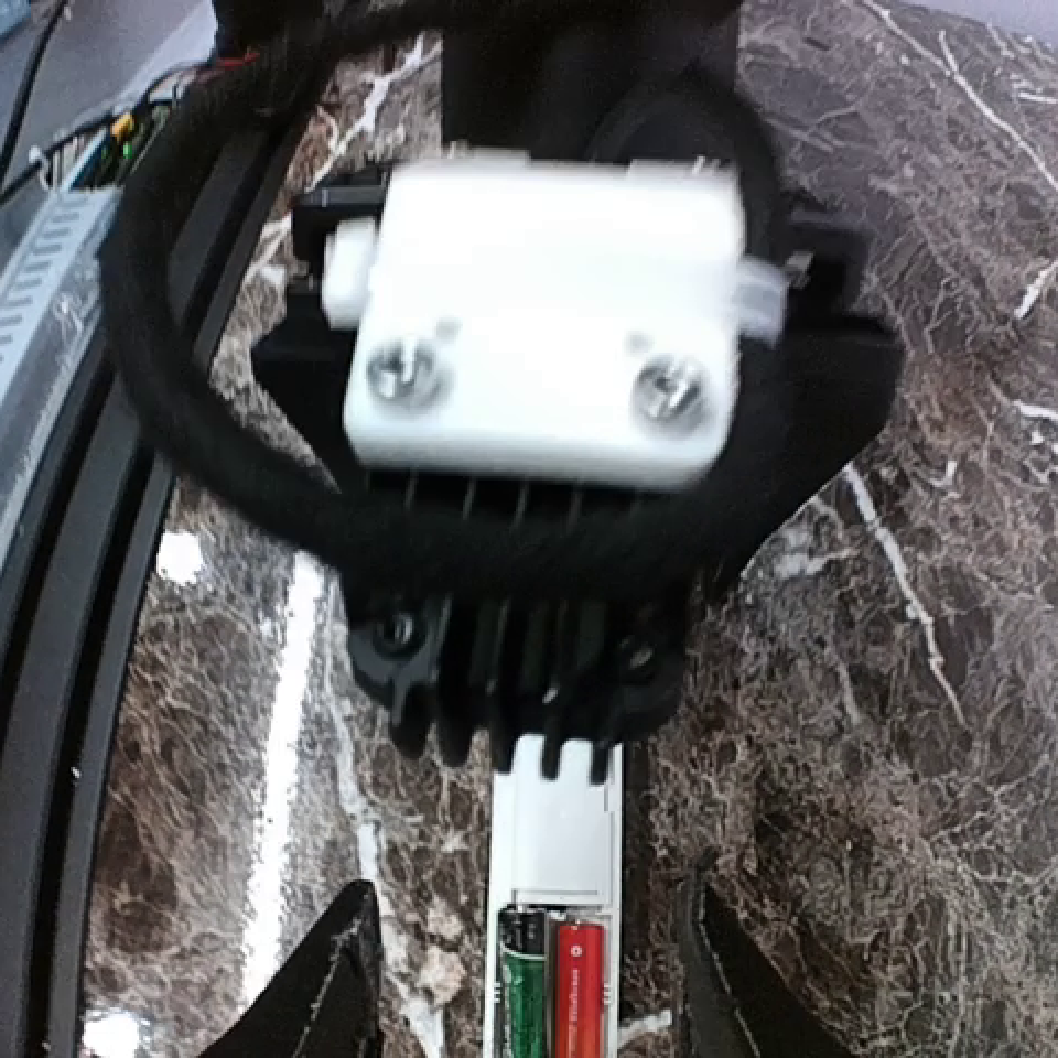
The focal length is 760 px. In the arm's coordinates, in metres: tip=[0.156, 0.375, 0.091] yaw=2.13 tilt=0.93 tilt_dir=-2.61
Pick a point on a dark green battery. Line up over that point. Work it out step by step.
Dark green battery: at (521, 926)
Where the gripper would land: (514, 908)
Offset right in the image ~ 0.001 m
Offset up in the image ~ -0.004 m
Image right, in the arm's axes = (cos(yaw), sin(yaw)) = (cos(2.13), sin(2.13)) = (-0.531, 0.848)
Image up, in the arm's axes = (-sin(yaw), cos(yaw)) = (-0.848, -0.531)
Move = offset right * image right + offset up * image up = 0.001 * (-0.531, 0.848) + (-0.004) * (-0.848, -0.531) = (0.003, 0.003) m
Goal = tip + move = (0.156, 0.375) + (0.003, 0.003) = (0.159, 0.378) m
Length of the move = sqrt(0.003**2 + 0.003**2) = 0.004 m
Already lined up (within 0.02 m)? 0.004 < 0.02, so yes
